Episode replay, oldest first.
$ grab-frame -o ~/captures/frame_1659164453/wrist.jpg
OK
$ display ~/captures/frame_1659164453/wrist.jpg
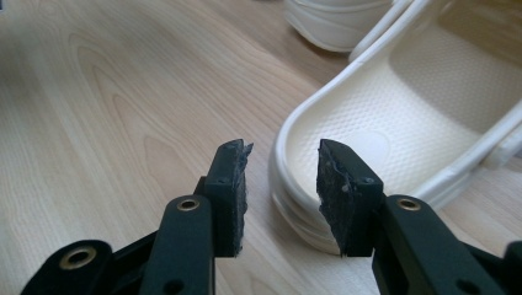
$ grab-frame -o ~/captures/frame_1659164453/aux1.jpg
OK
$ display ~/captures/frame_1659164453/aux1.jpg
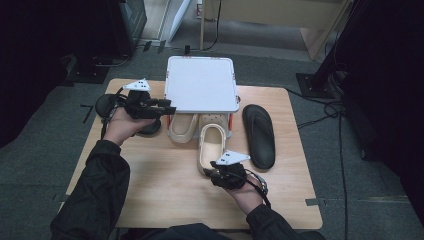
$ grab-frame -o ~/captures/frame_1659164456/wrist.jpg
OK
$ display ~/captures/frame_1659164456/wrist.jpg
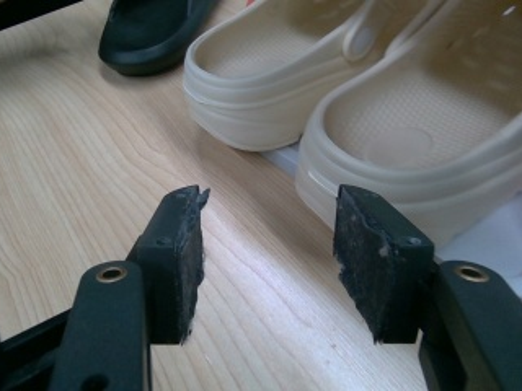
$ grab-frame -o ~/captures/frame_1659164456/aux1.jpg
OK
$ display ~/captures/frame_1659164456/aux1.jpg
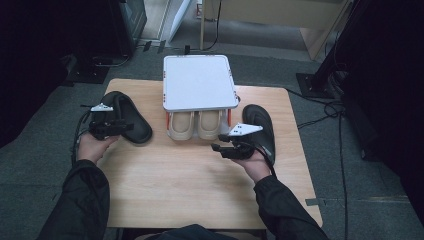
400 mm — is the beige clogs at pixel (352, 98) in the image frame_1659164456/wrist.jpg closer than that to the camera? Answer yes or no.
yes

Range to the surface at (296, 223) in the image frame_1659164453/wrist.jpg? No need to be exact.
153 mm

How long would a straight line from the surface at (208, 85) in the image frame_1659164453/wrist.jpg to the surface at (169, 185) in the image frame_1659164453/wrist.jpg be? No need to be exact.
95 mm

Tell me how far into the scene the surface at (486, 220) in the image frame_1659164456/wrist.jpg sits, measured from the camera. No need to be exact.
191 mm

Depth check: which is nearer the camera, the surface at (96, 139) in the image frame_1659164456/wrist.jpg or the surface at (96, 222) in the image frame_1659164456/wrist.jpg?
the surface at (96, 222) in the image frame_1659164456/wrist.jpg

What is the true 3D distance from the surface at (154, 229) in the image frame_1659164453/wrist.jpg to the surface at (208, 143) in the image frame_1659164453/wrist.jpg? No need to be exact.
69 mm

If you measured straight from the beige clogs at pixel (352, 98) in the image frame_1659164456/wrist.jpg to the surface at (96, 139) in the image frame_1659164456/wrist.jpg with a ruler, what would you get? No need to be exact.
192 mm

